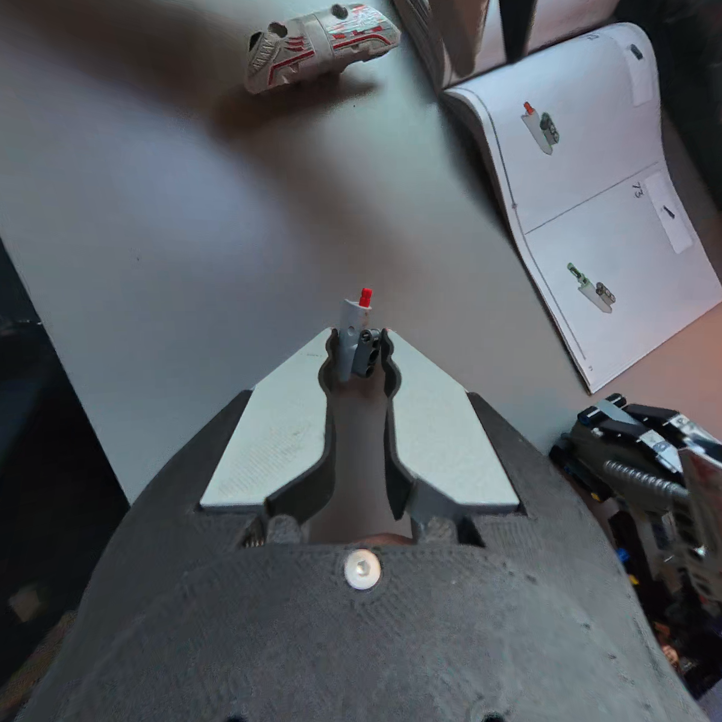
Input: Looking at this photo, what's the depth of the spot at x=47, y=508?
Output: 15 cm
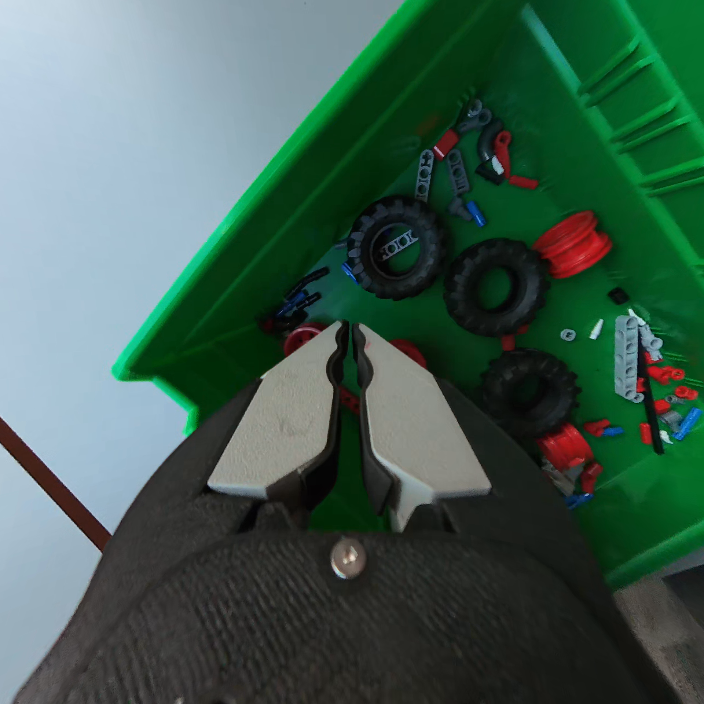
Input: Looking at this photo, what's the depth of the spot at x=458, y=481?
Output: 7 cm
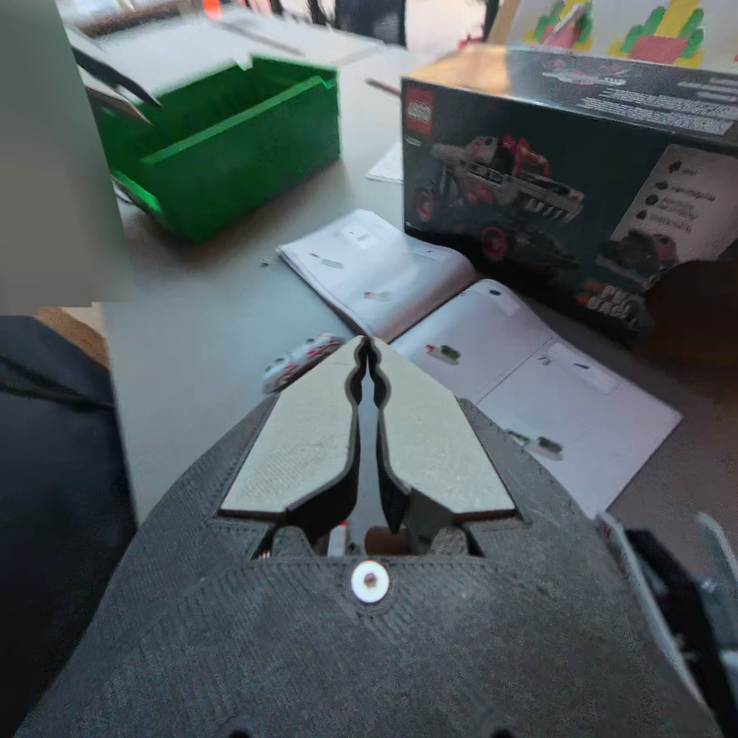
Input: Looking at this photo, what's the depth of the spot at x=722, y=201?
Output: 16 cm
